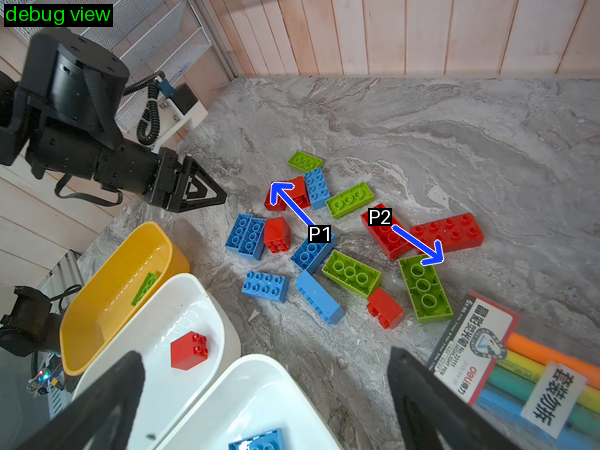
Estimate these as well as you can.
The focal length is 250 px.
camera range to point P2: 0.323m.
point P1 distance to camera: 0.451m.
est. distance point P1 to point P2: 0.268m.
